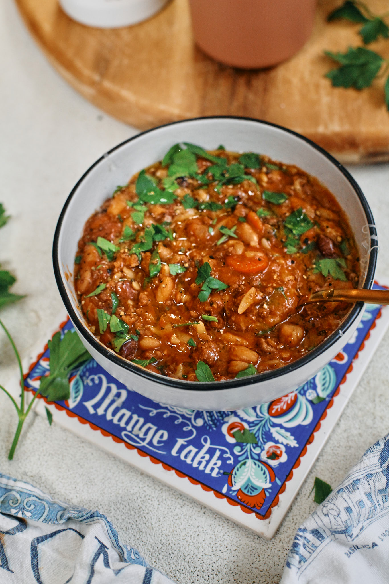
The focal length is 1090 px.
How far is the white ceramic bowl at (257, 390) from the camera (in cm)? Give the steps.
Endpoints: (52, 263), (376, 263)
Real size ≈ 16.2 cm
Size in pixels = 376 - 52 = 324 px
Depth = focal length * real size / size in pixels = 1090 * 16.2 / 324 = 54.5 cm
